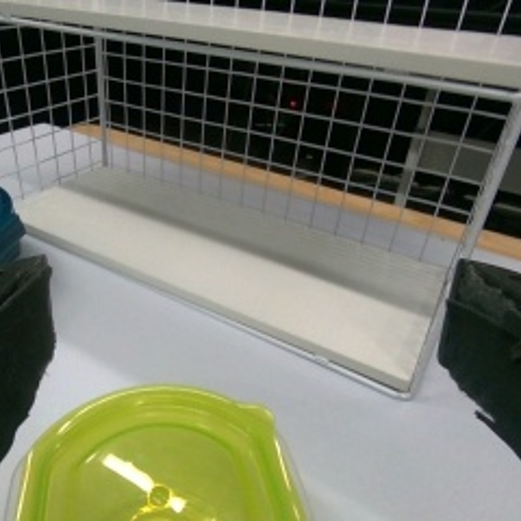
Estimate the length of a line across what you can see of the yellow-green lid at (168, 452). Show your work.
Actual size: about 10.3 cm
Endpoints: (27, 452), (285, 452)
Size in pixels = 285 - 27 = 258 px
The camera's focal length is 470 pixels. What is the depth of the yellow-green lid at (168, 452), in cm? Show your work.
Distance = focal length * actual size / size in pixels = 470 * 10.3 / 258 = 18.8 cm
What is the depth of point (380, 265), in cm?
40.5
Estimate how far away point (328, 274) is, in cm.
39.0
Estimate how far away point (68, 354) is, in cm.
31.8
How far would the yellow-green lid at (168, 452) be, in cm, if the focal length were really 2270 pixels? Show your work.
Distance = focal length * actual size / size in pixels = 2270 * 10.3 / 258 = 90.6 cm
